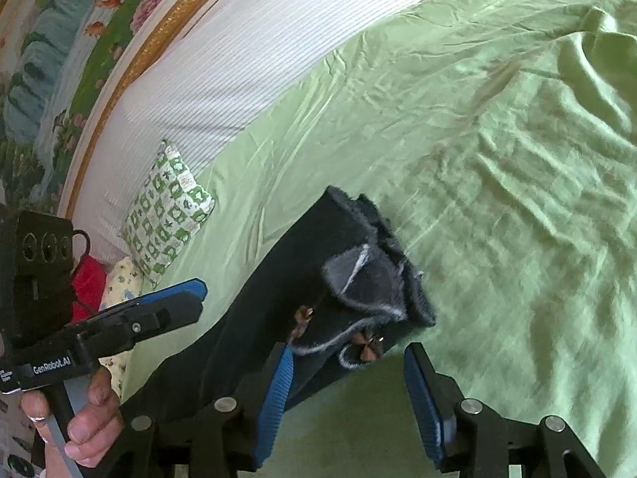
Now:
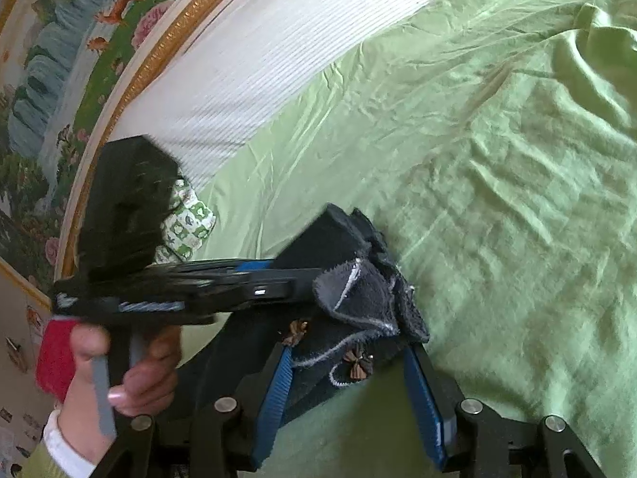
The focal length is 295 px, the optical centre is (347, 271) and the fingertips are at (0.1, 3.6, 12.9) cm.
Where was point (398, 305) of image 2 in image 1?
[408, 290]
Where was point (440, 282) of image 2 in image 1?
[450, 268]
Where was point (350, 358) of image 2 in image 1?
[360, 341]
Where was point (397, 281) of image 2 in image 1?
[405, 267]
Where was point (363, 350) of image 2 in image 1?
[373, 334]
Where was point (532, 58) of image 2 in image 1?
[539, 58]
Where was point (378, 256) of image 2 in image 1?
[387, 242]
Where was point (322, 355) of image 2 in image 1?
[329, 342]
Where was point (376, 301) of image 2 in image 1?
[385, 287]
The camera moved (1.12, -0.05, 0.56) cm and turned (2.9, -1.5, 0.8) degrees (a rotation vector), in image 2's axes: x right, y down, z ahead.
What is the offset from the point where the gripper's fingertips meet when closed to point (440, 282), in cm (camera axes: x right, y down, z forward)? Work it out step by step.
Same point in image 1: (450, 268)
Lens distortion: too large to triangulate
Depth: about 13.0 cm
Right of the camera = (x - centre x) * depth / focal length = (440 - 347) * 13.0 / 295 = 4.1 cm
Down from the camera = (y - centre y) * depth / focal length = (282 - 271) * 13.0 / 295 = 0.5 cm
Offset = (right, down, depth) - fingertips = (4.1, 0.5, 13.0) - (0.1, 3.6, 12.9) = (4.0, -3.1, 0.1) cm
Between the fingers? no
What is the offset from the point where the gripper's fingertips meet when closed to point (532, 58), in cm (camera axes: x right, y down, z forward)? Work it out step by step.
Same point in image 1: (539, 58)
Lens distortion: too large to triangulate
Depth: about 13.3 cm
Right of the camera: about 12.9 cm
Down from the camera: about -14.9 cm
Offset = (right, down, depth) - fingertips = (12.9, -14.9, 13.3) - (0.1, 3.6, 12.9) = (12.8, -18.5, 0.4) cm
Between the fingers? no
